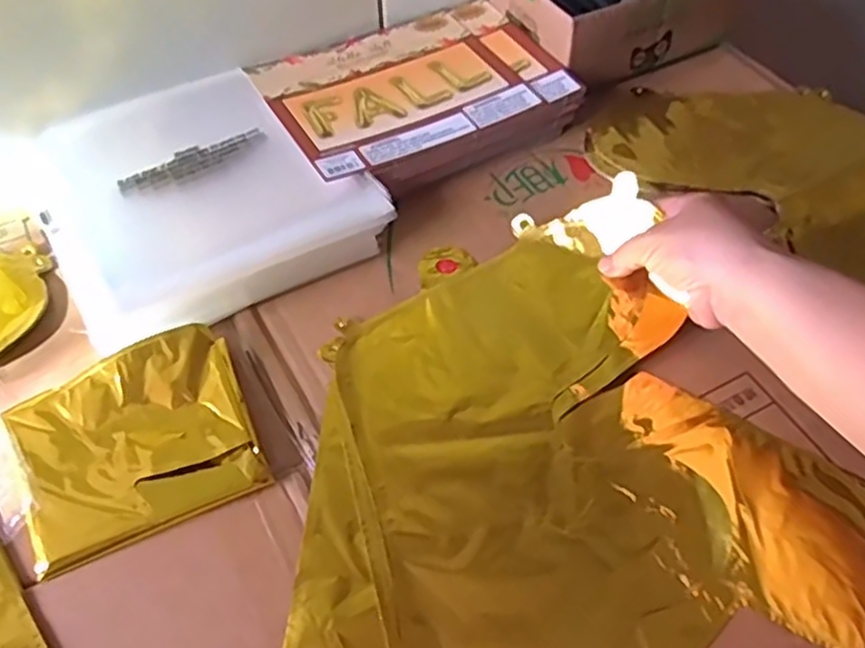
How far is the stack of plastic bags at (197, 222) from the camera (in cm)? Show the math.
Opposite edges: (68, 289), (382, 185)
Real size ≈ 24.2 cm
Size in pixels = √((382 − 68)² + (289 − 185)²) = 331 px
Focal length ≈ 720 px
Distance from the camera = focal length × real size / size in pixels = 720 × 24.2 / 331 = 52.6 cm
